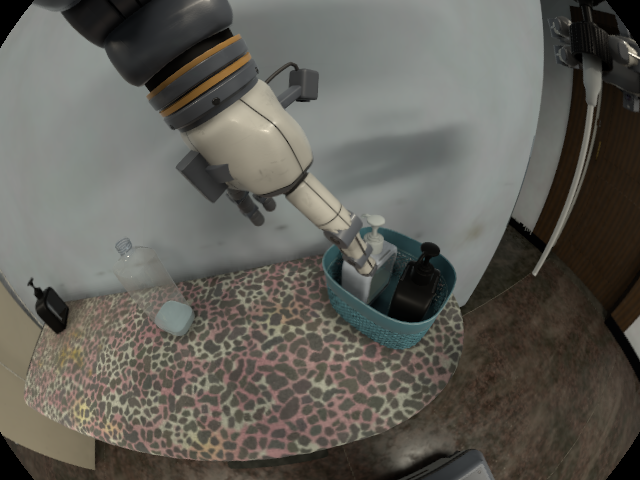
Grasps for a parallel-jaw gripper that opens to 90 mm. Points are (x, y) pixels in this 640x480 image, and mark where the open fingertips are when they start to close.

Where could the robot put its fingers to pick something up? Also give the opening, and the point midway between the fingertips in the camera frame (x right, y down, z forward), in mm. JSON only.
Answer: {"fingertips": [[353, 330], [365, 298]], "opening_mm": 58, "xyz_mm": [57, 104, 302]}

